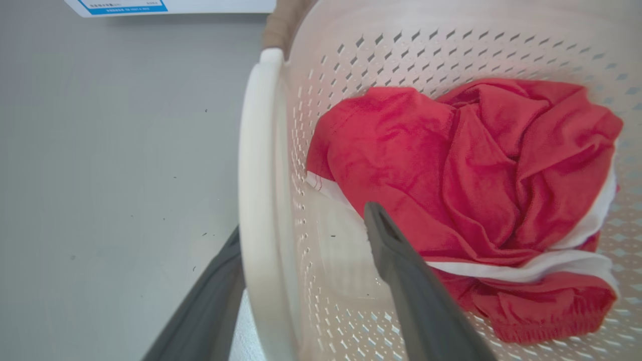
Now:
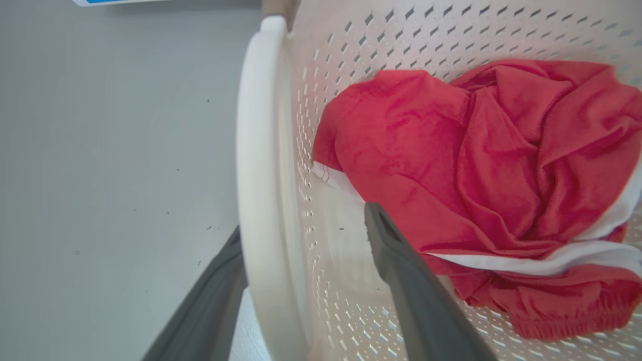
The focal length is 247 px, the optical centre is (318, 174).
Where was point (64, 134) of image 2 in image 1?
[60, 139]
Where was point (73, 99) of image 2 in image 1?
[70, 104]
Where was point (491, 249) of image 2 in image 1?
[473, 257]
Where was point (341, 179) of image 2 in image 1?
[333, 188]
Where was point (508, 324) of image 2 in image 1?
[490, 328]
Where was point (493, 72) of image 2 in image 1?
[476, 90]
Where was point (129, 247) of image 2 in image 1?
[122, 252]
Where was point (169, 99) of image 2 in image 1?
[166, 106]
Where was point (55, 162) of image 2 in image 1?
[50, 167]
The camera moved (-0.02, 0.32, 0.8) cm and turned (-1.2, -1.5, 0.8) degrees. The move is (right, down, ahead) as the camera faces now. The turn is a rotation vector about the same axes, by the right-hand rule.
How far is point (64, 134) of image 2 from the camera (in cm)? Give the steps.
Same point in image 1: (60, 139)
Lens distortion: too large to triangulate
Estimated depth ≈ 26.1 cm
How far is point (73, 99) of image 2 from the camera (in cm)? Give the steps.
Same point in image 1: (70, 104)
Lens distortion: too large to triangulate
Estimated depth ≈ 26.6 cm
